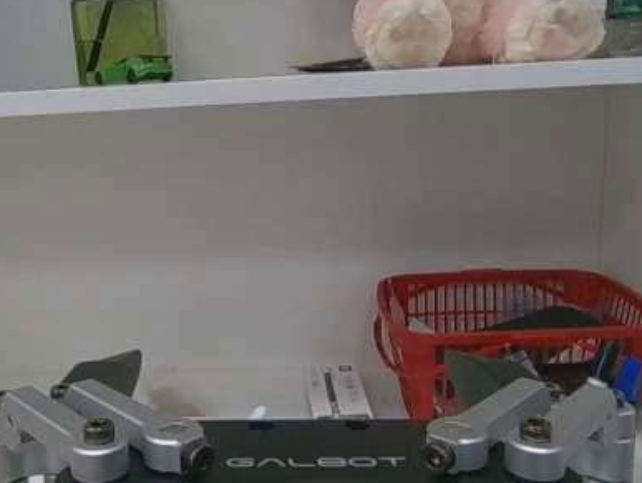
Distance of the spot at (155, 284) relative to the spot at (548, 196)? Round it. Use a full sentence. Answer: The real-world distance between the spot at (548, 196) and the spot at (155, 284) is approximately 0.43 m.
Distance of the spot at (352, 48) relative to the spot at (218, 176)? Round it. Use a full sentence. Answer: The real-world distance between the spot at (218, 176) and the spot at (352, 48) is approximately 0.19 m.
Distance of the spot at (458, 63) relative to the spot at (375, 271)? Round it. Use a full sentence. Answer: The real-world distance between the spot at (375, 271) and the spot at (458, 63) is approximately 0.25 m.
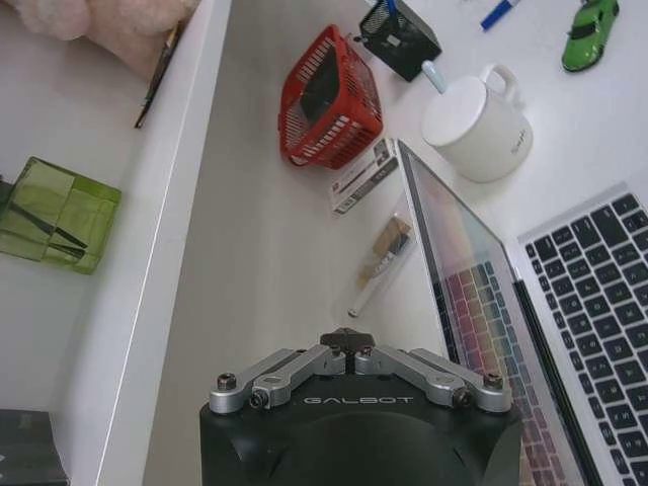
Distance of the spot at (480, 15) relative to the spot at (22, 374)? Round it. Use a full sentence. Answer: The real-world distance between the spot at (22, 374) and the spot at (480, 15) is approximately 0.68 m.
Distance of the spot at (346, 133) relative to the spot at (291, 231)? Round it. Use a full sentence. Answer: The real-world distance between the spot at (291, 231) and the spot at (346, 133) is approximately 0.17 m.
Distance of the spot at (78, 231) relative to the spot at (247, 152)? Round it. Use a full sentence. Answer: The real-world distance between the spot at (247, 152) and the spot at (78, 231) is approximately 0.30 m.
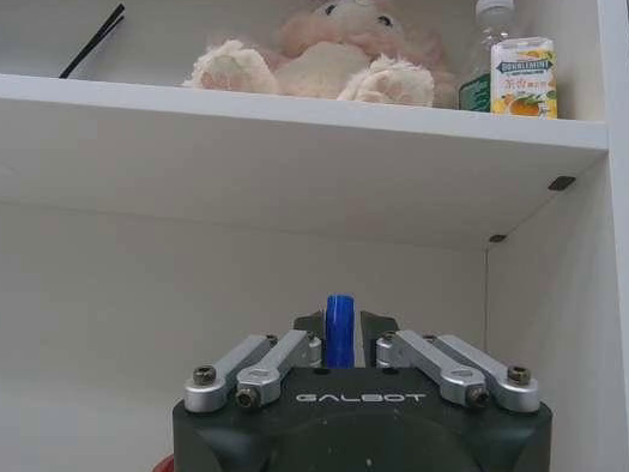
Distance of the spot at (133, 192) relative to the spot at (412, 195)? Round it. Use a full sentence. Answer: The real-world distance between the spot at (412, 195) and the spot at (133, 192) is approximately 0.25 m.
Distance of the spot at (265, 2) relative to the spot at (284, 316)? Round it. Use a full sentence. Answer: The real-world distance between the spot at (284, 316) and the spot at (265, 2) is approximately 0.38 m.
Distance of the spot at (90, 312) relative to the spot at (532, 237)? Round it. Use a full sentence. Answer: The real-world distance between the spot at (532, 237) and the spot at (90, 312) is approximately 0.41 m.
